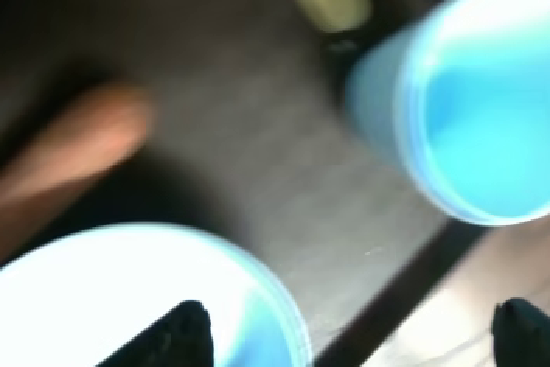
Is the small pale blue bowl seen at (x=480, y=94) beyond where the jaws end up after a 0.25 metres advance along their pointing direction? nope
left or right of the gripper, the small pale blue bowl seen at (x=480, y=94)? right
